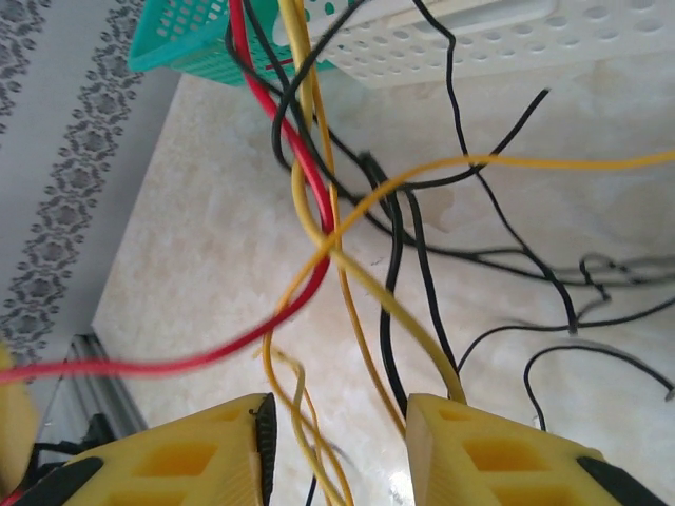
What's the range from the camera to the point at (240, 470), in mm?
The point at (240, 470) sits 68 mm from the camera.
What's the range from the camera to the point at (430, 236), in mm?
The point at (430, 236) sits 237 mm from the camera.
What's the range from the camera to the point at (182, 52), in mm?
The point at (182, 52) sits 302 mm from the camera.
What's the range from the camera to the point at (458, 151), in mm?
The point at (458, 151) sits 238 mm from the camera.
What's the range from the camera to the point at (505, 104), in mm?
The point at (505, 104) sits 224 mm from the camera.
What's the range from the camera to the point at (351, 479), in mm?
The point at (351, 479) sits 233 mm from the camera.
